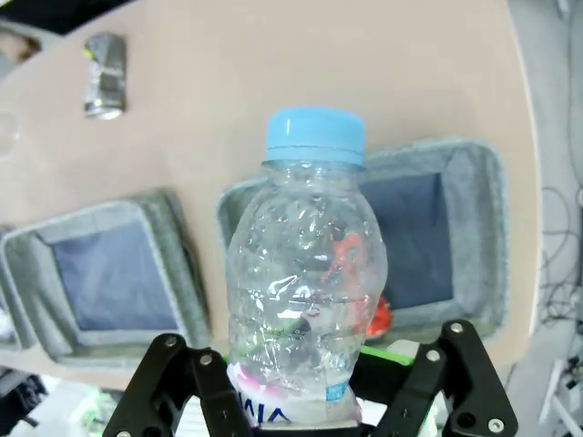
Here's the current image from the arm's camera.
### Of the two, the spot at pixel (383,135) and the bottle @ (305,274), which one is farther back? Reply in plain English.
The spot at pixel (383,135) is farther.

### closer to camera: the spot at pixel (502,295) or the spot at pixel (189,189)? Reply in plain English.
The spot at pixel (502,295) is closer to the camera.

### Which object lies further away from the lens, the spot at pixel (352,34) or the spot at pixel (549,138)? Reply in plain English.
The spot at pixel (549,138).

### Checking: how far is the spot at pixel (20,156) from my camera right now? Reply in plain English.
Roughly 0.422 metres from the viewpoint.

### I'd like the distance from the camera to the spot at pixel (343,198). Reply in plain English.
I'd estimate 0.092 metres.

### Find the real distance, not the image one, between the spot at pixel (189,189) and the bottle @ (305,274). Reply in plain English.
0.343 metres or so.

